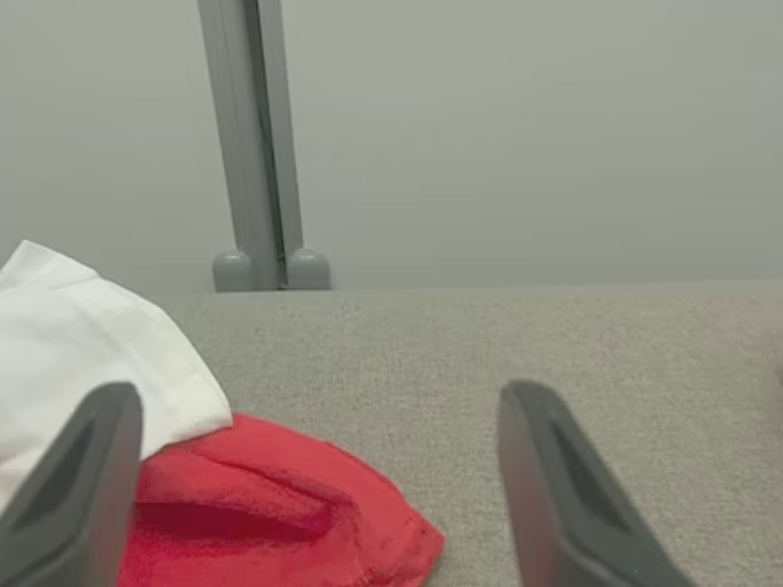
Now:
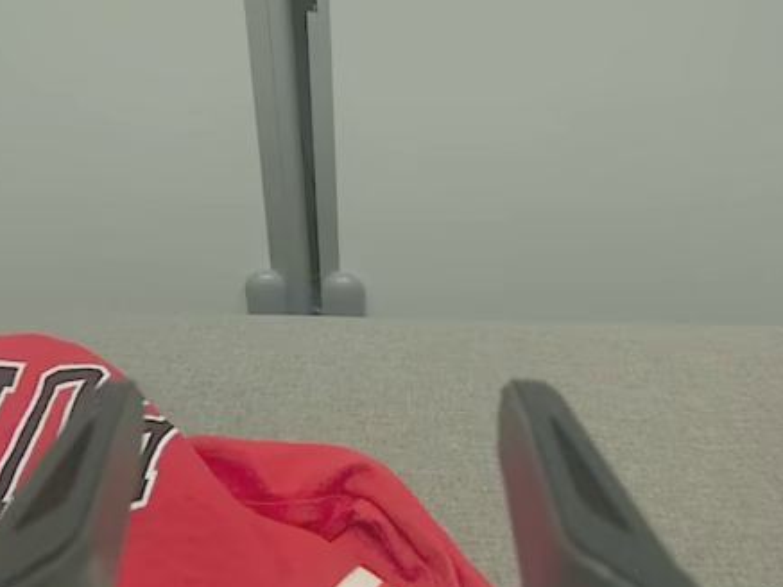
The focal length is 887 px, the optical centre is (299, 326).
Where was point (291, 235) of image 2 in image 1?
[254, 215]
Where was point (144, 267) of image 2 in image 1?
[111, 253]
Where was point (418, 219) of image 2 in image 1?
[377, 193]
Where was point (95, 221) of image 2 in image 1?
[61, 209]
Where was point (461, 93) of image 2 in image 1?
[412, 69]
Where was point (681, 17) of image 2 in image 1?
out of view
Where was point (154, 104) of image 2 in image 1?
[113, 92]
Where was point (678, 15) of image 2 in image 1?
out of view
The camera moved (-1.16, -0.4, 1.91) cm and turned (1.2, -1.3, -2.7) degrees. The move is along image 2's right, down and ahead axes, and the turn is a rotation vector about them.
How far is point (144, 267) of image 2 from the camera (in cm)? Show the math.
Same point in image 1: (111, 253)
Lens distortion: small
Without the rotation = (111, 253) rotated by (-1.2, 1.3, 2.7) degrees = (135, 264)
Parallax in x = 135 - 144 = -9 px, too small to triangulate
Depth by eye ≈ 84.9 cm
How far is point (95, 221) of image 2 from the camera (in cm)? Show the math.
Same point in image 1: (61, 209)
Lens distortion: small
Without the rotation = (61, 209) rotated by (-1.2, 1.3, 2.7) degrees = (88, 218)
Parallax in x = 88 - 95 = -7 px, too small to triangulate
Depth by eye ≈ 83.0 cm
